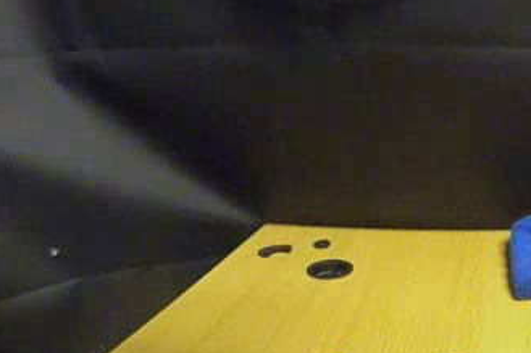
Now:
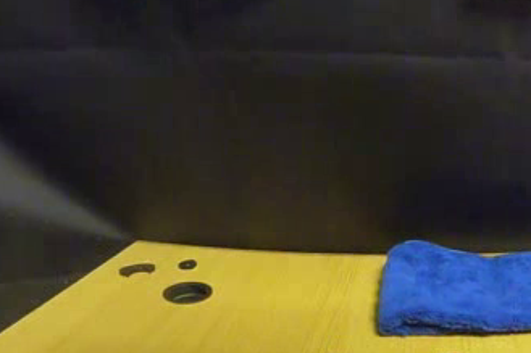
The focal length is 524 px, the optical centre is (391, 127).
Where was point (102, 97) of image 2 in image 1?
[246, 89]
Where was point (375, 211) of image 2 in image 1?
[498, 190]
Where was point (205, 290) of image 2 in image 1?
[346, 267]
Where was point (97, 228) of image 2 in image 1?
[230, 213]
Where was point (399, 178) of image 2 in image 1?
[527, 159]
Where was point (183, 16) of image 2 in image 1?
[325, 15]
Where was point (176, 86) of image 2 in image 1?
[322, 78]
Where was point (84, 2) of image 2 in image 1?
[224, 2]
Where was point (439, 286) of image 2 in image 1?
out of view
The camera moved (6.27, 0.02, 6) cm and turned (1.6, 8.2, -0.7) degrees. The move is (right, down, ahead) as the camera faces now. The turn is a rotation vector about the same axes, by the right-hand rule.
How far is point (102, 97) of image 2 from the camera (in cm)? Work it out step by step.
In image 1: (246, 89)
Lens distortion: too large to triangulate
Depth ≈ 51.6 cm
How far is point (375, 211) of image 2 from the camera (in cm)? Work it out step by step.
In image 1: (498, 190)
Lens distortion: too large to triangulate
Depth ≈ 57.1 cm
